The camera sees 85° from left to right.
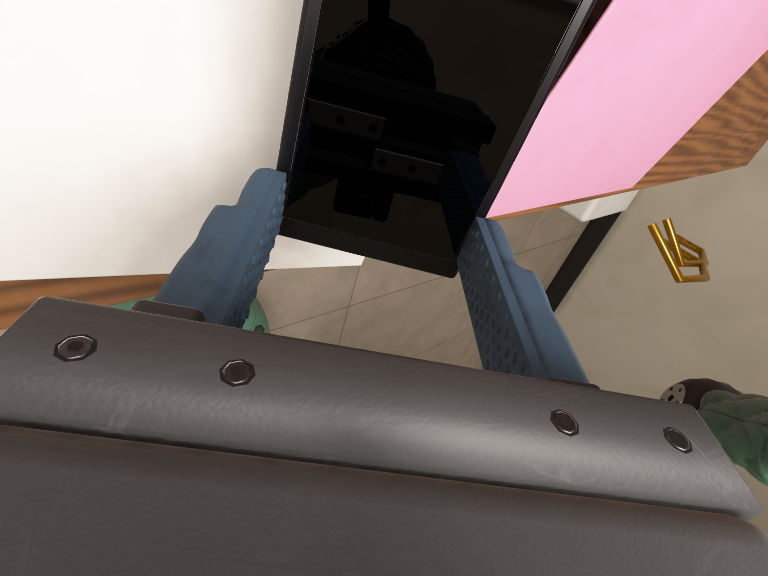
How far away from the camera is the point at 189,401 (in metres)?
0.05

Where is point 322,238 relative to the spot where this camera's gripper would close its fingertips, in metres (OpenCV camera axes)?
(-0.020, 0.006, 0.005)

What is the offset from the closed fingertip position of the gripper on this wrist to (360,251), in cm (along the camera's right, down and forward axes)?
(-0.7, 1.1, 0.8)

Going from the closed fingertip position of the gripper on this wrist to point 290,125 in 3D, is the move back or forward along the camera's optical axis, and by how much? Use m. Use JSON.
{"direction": "back", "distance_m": 0.020}

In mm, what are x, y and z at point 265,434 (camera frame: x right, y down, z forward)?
(-15, 18, 53)

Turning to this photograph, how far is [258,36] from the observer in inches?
6.72

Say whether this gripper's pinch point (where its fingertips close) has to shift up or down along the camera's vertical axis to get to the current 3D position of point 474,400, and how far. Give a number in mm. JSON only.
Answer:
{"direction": "down", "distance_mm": 42}

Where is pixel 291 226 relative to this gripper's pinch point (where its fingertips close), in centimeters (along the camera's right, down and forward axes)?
(-3.1, 0.2, 0.2)

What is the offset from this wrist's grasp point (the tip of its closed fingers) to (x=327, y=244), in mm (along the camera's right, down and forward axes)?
(-19, 8, 6)

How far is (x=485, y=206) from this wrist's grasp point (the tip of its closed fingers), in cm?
3.8

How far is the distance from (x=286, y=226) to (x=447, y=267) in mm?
63

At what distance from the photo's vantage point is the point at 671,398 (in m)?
0.59

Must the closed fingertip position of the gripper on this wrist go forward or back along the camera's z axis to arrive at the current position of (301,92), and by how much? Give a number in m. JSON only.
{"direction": "back", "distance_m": 0.026}

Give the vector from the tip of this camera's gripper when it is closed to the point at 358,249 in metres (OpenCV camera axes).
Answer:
(-0.007, 0.010, 0.008)

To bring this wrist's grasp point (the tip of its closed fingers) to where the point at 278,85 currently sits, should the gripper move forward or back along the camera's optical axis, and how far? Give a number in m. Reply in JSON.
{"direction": "forward", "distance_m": 0.037}

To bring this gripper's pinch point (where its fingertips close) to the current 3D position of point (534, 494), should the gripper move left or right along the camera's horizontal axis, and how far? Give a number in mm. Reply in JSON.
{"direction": "right", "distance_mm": 22}

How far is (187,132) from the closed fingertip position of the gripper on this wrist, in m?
0.09

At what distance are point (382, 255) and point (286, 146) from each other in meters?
0.05

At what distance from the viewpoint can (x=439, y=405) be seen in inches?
2.49
